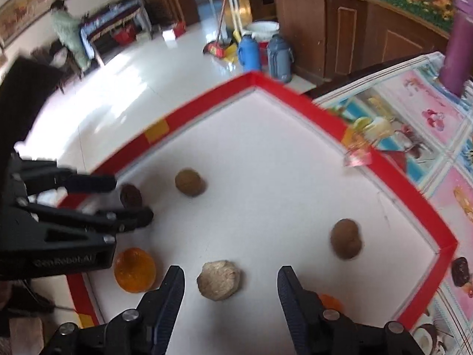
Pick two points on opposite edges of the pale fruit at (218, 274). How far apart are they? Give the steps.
Physical size: about 2.5 cm
Edges: (217, 260), (221, 300)
Size in pixels = sqrt((221 - 217)^2 + (300 - 260)^2) = 40 px
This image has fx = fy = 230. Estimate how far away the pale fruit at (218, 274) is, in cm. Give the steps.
Distance from the camera = focal length * physical size / size in pixels = 230 * 2.5 / 40 = 14.4 cm
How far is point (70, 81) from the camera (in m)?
2.548
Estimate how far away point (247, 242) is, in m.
0.164
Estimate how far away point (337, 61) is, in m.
1.102
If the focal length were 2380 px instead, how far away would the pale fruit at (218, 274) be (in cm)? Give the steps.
Distance from the camera = focal length * physical size / size in pixels = 2380 * 2.5 / 40 = 148.8 cm
